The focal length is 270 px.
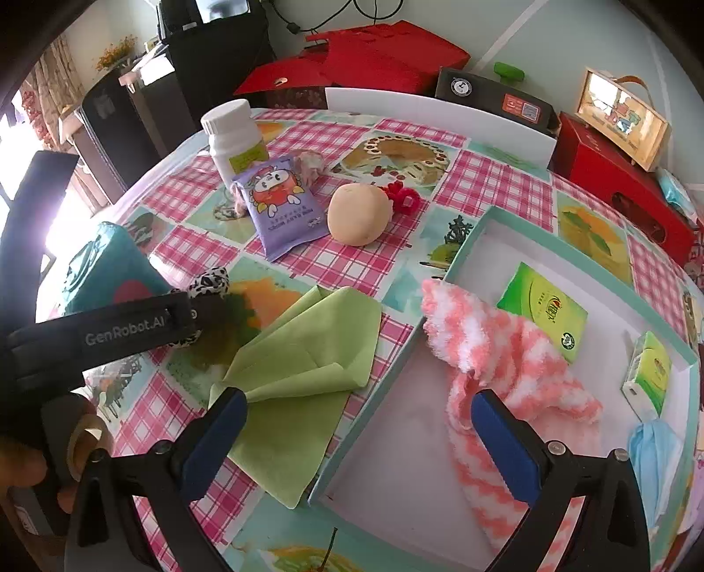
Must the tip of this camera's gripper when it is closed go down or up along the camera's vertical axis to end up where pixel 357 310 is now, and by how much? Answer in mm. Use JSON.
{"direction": "up", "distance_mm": 36}

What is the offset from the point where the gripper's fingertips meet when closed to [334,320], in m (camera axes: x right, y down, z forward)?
(-0.014, -0.030, 0.033)

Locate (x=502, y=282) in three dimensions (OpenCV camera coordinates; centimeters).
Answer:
(10.7, -2.0, 17.8)

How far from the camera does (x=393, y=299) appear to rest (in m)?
0.181

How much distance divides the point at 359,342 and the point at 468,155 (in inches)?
10.41

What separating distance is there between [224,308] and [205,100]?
66.0cm

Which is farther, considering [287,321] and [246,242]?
[246,242]

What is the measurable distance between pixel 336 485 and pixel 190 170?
1.392ft

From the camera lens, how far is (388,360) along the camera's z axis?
6.29 inches

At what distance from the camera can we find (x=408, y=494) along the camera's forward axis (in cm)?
11.8

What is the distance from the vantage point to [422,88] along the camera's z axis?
31.5 cm

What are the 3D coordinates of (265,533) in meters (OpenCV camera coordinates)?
(-0.054, 0.131, 0.111)

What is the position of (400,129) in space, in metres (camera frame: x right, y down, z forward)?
(0.059, -0.243, 0.302)

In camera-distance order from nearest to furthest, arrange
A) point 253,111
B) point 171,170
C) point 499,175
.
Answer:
1. point 499,175
2. point 171,170
3. point 253,111

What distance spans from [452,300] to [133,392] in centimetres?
24.5

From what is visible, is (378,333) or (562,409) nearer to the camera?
(562,409)

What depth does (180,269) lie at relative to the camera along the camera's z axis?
0.706ft

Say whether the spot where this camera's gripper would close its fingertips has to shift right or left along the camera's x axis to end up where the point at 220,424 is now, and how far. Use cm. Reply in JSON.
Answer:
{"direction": "left", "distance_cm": 5.0}

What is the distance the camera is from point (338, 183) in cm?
25.3

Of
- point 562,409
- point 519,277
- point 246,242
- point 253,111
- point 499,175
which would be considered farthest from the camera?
point 253,111

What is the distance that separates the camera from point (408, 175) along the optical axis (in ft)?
0.822

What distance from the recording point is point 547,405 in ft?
0.341

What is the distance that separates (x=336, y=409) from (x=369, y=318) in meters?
0.060

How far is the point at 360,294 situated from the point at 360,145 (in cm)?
22.5

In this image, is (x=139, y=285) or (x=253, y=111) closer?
(x=139, y=285)

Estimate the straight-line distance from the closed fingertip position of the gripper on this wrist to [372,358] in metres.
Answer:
0.032

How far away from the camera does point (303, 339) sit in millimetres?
157
